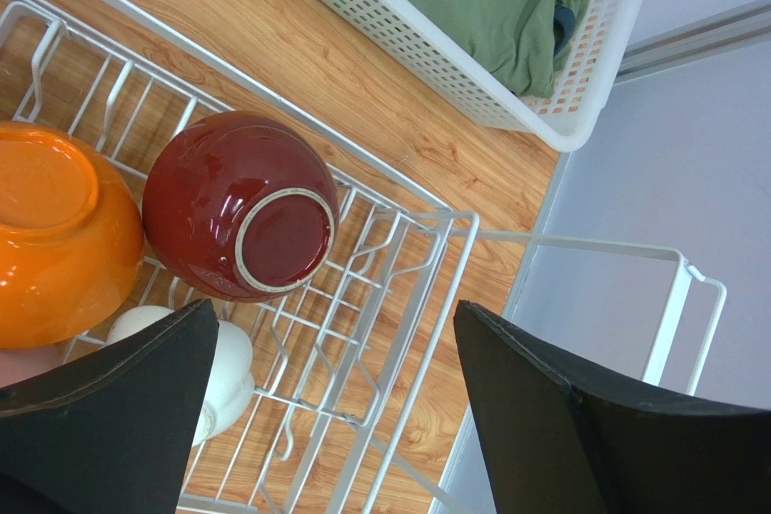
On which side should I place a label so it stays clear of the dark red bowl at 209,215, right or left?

Right

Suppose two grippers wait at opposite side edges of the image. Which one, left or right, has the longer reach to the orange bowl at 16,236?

Right

